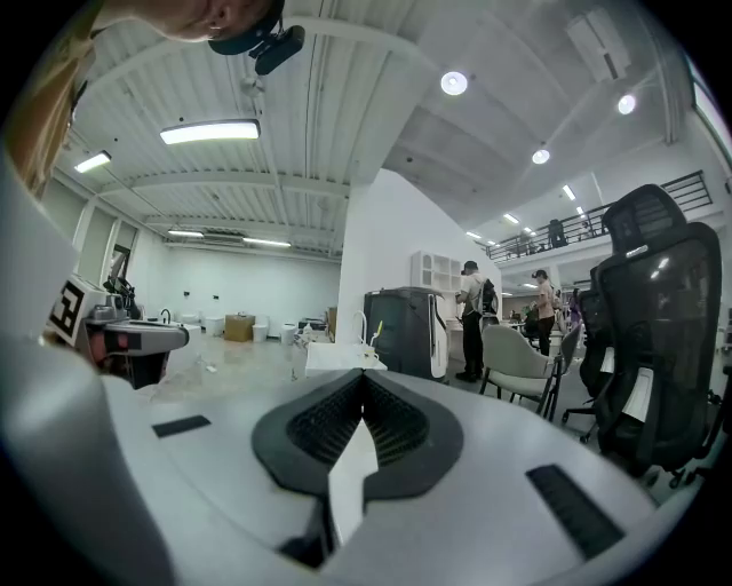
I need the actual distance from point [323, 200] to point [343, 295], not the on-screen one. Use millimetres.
Straight line: 1965mm.
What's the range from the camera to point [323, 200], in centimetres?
The camera is 278.3cm from point [323, 200].
